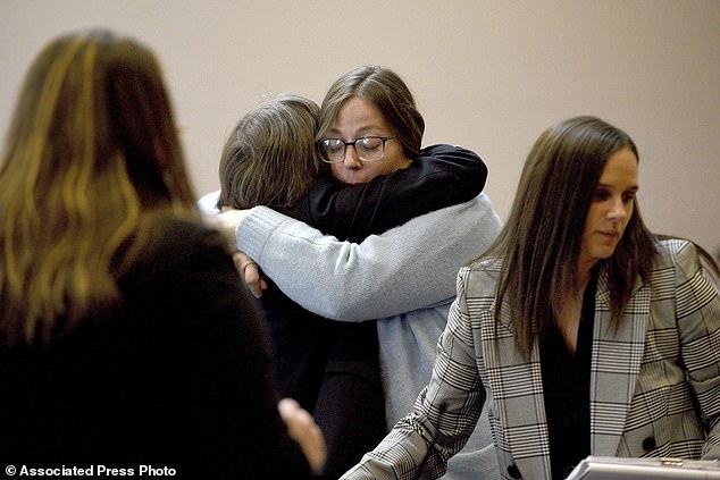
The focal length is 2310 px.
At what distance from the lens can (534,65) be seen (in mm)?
7789

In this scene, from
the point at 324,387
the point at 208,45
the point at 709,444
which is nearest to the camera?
the point at 709,444

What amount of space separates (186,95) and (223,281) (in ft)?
15.5

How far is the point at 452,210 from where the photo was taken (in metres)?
5.19

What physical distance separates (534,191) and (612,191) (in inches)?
7.1

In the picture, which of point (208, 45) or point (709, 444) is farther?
point (208, 45)

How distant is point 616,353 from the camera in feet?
14.2

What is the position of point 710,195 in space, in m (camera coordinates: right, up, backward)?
(1.19, 0.15, -7.87)

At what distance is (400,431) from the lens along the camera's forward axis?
4516 millimetres

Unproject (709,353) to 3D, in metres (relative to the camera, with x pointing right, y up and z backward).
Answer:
(0.65, -0.21, -4.27)

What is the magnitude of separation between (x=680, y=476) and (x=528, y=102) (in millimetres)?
4510

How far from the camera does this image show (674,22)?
7840 millimetres

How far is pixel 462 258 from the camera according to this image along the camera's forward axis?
518 cm

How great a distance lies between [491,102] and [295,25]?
2.34ft

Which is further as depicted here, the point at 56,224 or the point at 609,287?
the point at 609,287

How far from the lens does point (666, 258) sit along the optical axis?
14.5ft

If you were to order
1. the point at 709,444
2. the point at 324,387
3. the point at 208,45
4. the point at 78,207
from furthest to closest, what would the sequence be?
the point at 208,45 > the point at 324,387 > the point at 709,444 > the point at 78,207

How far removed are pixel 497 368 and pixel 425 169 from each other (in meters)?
0.87

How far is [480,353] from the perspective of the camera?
4.51m

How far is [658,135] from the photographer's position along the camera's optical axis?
7836 millimetres

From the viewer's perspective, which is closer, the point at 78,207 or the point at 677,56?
the point at 78,207

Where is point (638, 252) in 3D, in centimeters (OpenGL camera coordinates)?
(54, -2, -445)

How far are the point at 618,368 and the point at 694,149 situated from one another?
367cm
